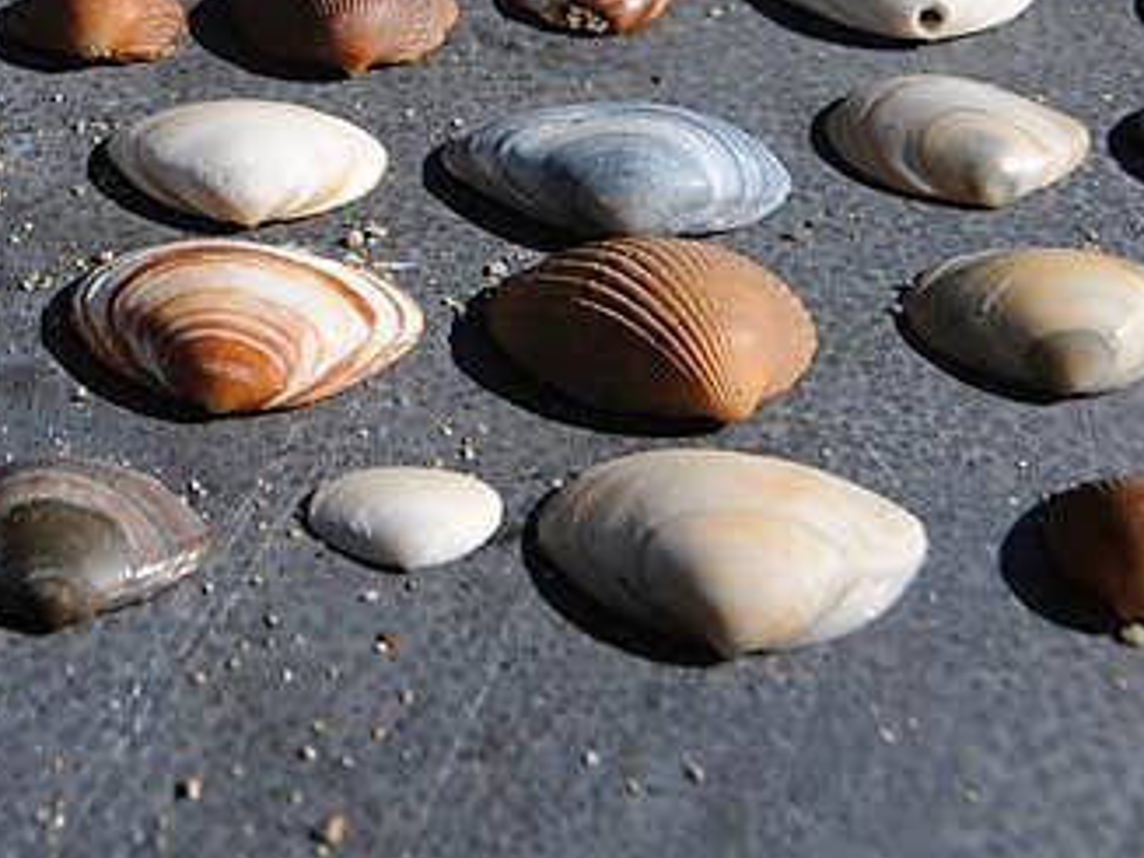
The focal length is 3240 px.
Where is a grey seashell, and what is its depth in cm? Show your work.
Location: (620, 169)
Edge pixels: (442, 155), (788, 183)
Apparent size = √((788 - 442)² + (183 - 155)²) = 347 px
Physical size ≈ 3.6 cm
Depth = focal length × physical size / apparent size = 3240 × 3.6 / 347 = 33.6 cm
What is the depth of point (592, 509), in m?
0.297
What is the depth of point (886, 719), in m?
0.284
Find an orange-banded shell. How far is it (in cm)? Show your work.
Location: (243, 323)
Edge pixels: (71, 313), (421, 330)
Apparent size = √((421 - 71)² + (330 - 313)²) = 350 px
Physical size ≈ 3.4 cm
Depth = focal length × physical size / apparent size = 3240 × 3.4 / 350 = 31.5 cm
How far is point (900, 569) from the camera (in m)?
0.294
